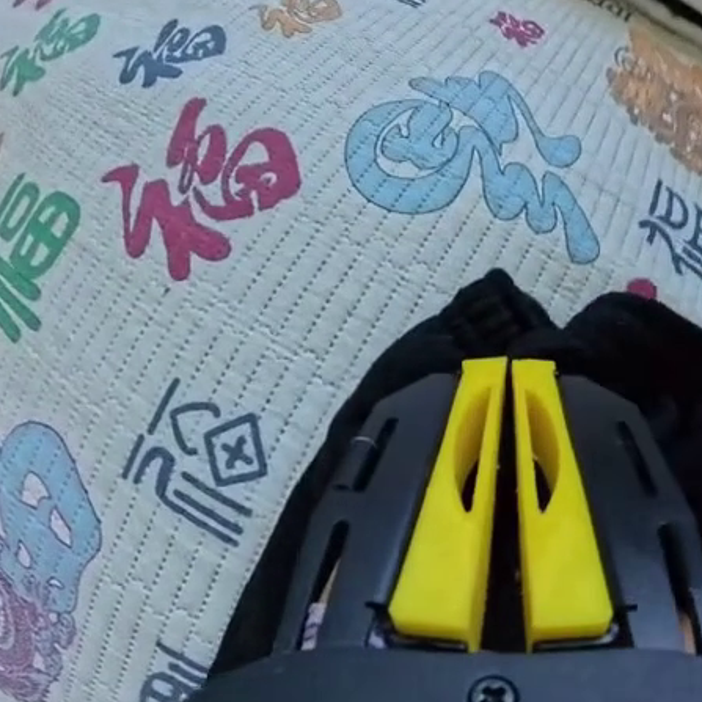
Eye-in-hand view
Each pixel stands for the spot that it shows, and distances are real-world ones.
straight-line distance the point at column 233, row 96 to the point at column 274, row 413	0.230 m
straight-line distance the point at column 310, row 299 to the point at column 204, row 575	0.162 m
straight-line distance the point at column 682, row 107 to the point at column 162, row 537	0.555 m
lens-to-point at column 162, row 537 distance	0.227 m
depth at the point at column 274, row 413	0.241 m
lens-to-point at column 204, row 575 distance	0.221 m
